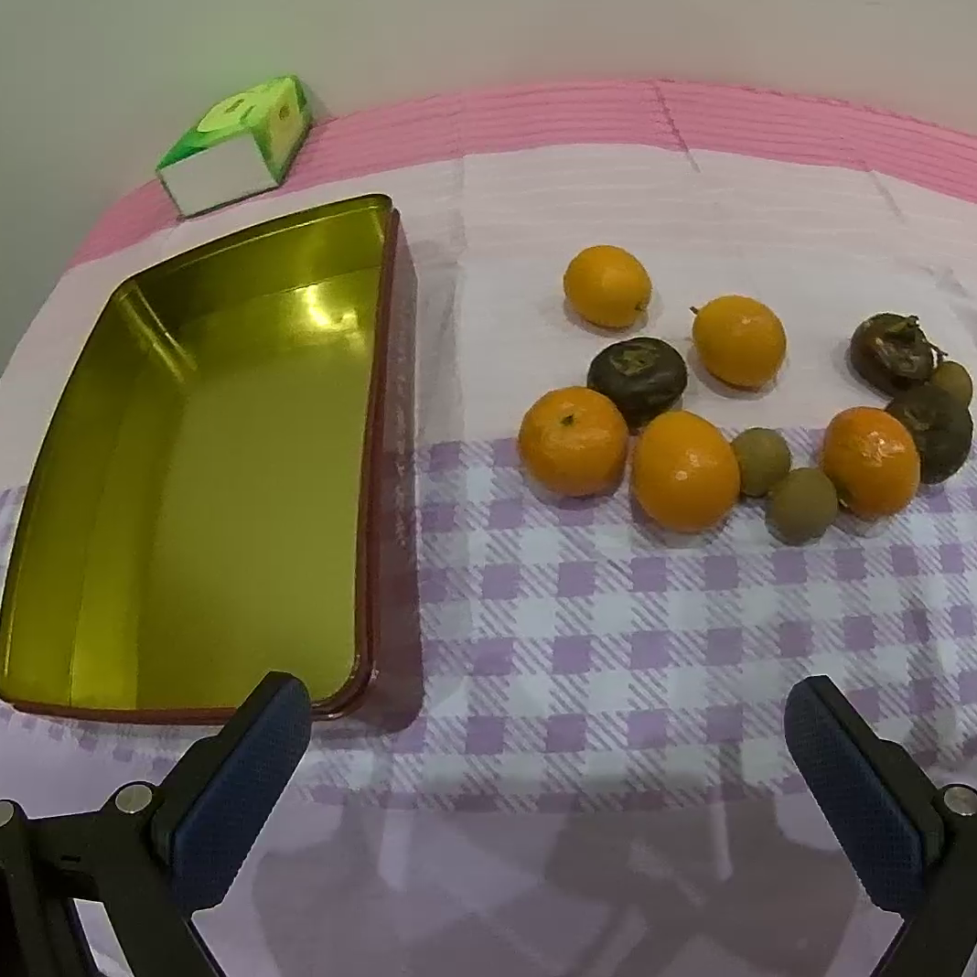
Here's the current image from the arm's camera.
Poking the orange at (682,474) so it drifts toward the dark round fruit at (932,416): left or right side, as the camera sees it? Answer: Left.
From the camera's view, does putting your hand on the right side of the dark round fruit at (932,416) and pushing move the dark round fruit at (932,416) toward the small greenish-brown fruit at (764,457)? Answer: Yes.
